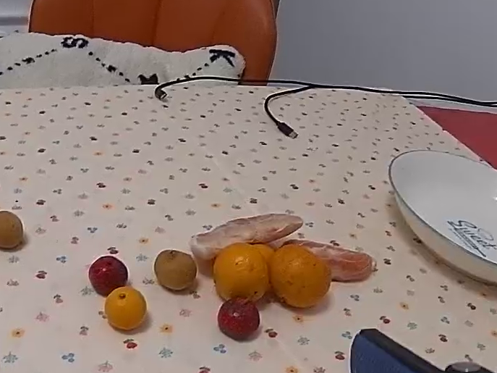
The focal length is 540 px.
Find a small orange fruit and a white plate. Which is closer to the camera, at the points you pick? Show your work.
Small orange fruit: pixel (239, 269), depth: about 33.1 cm
White plate: pixel (480, 220), depth: about 48.1 cm
Compare the depths: 33.1 < 48.1
Answer: small orange fruit
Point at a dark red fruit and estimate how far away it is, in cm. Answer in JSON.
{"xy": [239, 318], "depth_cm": 31.7}
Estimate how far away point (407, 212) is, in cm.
41.8
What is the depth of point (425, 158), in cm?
51.1
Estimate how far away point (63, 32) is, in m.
0.98
